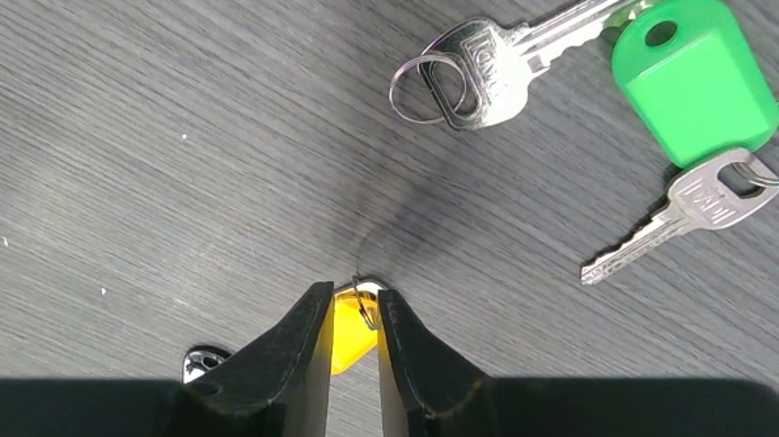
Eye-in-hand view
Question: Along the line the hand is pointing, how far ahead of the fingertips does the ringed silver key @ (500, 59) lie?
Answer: ~0.02 m

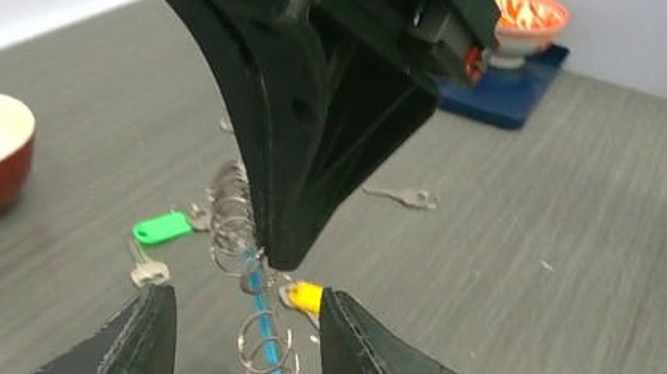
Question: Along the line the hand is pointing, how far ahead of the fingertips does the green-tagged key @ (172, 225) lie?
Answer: ~0.21 m

